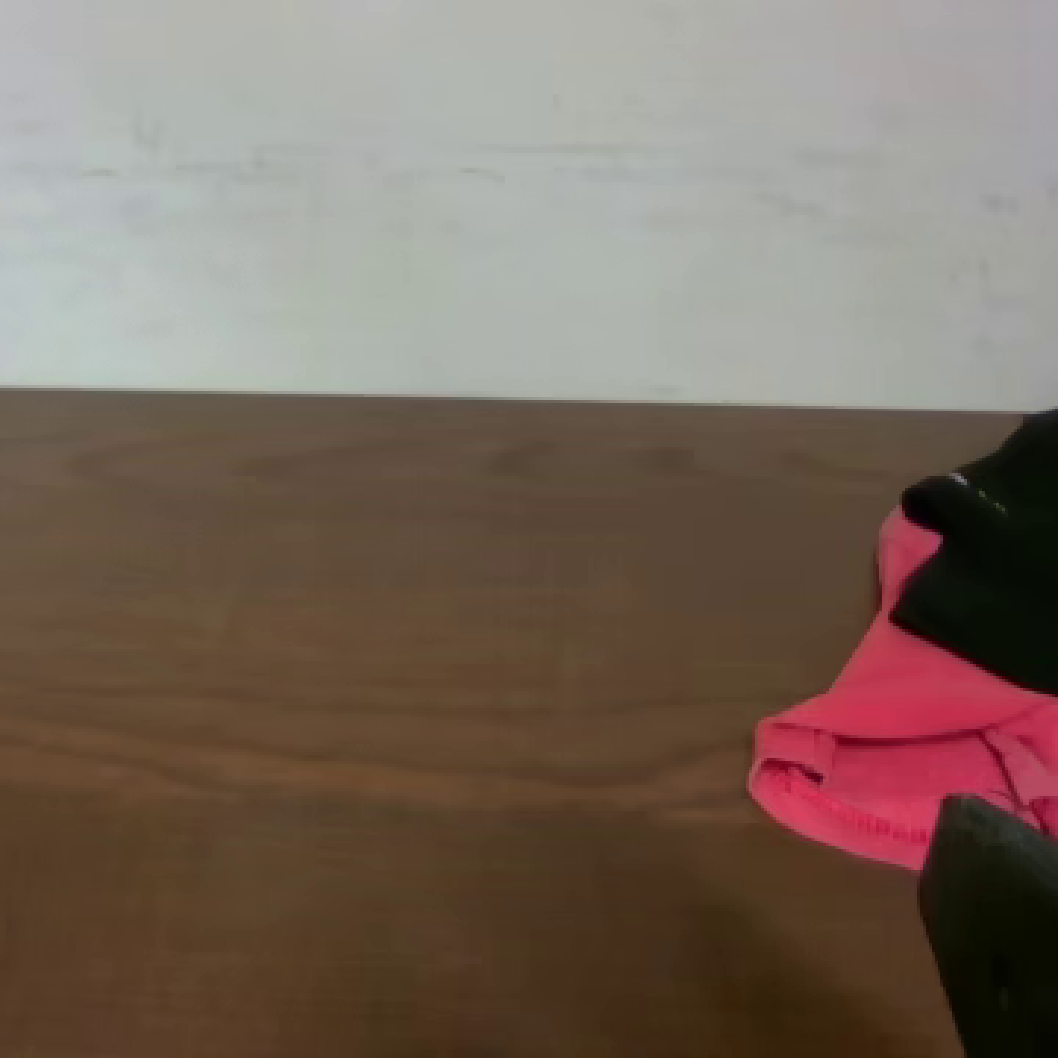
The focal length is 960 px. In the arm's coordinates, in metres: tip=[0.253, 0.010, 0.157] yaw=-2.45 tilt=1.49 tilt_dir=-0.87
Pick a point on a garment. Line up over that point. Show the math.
Garment: at (918, 733)
Spot straight below the gripper: below the image
Error right in the image: about 0.157 m
Error up in the image: about 0.191 m
Image right, in the arm's axes = (cos(yaw), sin(yaw)) = (cos(-2.45), sin(-2.45)) = (-0.770, -0.638)
Image up, in the arm's axes = (-sin(yaw), cos(yaw)) = (0.638, -0.770)
Move = error right * image right + error up * image up = 0.157 * (-0.770, -0.638) + 0.191 * (0.638, -0.770) = (0.001, -0.247) m
Goal = tip + move = (0.253, 0.010) + (0.001, -0.247) = (0.254, -0.237) m
Length of the move = sqrt(0.001^2 + (-0.247)^2) = 0.247 m
Lined up before the move (within 0.02 m)? 0.247 >= 0.02, so no
